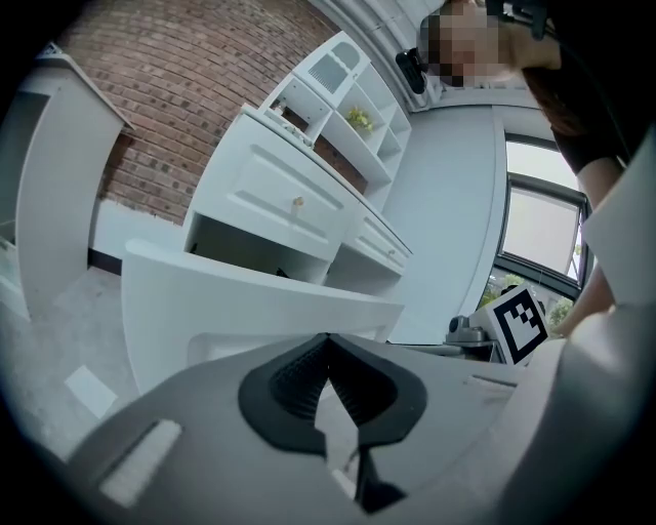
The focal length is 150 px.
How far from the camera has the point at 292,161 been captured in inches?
12.17

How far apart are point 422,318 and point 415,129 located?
6.729 ft

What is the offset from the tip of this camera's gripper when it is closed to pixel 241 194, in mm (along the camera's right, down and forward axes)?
(-181, -184, 164)

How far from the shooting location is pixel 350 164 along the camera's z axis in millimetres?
1187

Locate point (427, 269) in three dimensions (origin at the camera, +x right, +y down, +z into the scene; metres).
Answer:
(0.745, 0.071, 1.040)

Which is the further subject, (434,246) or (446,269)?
(434,246)

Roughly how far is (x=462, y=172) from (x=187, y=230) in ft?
5.767

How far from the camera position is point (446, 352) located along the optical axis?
99 millimetres

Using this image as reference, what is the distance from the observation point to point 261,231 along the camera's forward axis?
1.052 ft

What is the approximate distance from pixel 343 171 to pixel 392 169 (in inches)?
15.87

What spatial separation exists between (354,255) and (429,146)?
145.5 cm

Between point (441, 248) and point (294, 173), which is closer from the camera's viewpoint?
point (294, 173)

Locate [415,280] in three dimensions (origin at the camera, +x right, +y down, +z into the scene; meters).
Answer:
(0.663, 0.157, 1.078)

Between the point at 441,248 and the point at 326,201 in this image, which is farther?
the point at 441,248

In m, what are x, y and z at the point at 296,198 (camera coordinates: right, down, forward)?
(-0.068, -0.135, 0.323)

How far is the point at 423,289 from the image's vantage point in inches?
40.33

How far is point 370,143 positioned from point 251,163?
1.057 metres

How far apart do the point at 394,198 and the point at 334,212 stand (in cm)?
119.3

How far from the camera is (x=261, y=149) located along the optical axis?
0.863 feet

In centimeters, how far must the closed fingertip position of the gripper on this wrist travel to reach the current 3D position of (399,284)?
90.6

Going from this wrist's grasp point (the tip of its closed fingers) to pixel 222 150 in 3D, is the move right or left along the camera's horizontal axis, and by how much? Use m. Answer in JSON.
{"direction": "left", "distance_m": 0.204}

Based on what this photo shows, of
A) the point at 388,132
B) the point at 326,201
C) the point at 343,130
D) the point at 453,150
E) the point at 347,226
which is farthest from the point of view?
the point at 453,150

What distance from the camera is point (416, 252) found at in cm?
112.2

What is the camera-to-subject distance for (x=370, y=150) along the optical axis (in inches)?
34.61

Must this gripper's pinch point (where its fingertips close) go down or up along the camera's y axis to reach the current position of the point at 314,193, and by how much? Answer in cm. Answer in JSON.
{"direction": "up", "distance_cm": 22.1}

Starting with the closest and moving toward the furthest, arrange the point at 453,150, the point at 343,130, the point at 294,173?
1. the point at 294,173
2. the point at 343,130
3. the point at 453,150

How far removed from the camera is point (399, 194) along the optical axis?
1324 mm
